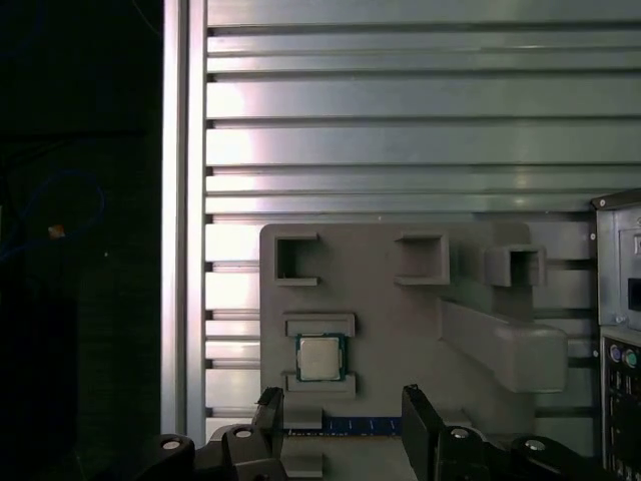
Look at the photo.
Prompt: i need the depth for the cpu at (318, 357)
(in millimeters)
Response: 303 mm

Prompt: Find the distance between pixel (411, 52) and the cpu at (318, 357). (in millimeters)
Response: 261 mm

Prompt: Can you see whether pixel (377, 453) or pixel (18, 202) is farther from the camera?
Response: Pixel (18, 202)

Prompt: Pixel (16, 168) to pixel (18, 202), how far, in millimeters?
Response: 106 mm

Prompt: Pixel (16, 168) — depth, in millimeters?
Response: 1212 mm

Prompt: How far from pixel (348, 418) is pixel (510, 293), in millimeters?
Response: 163 mm

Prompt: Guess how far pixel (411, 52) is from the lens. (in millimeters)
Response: 331 mm

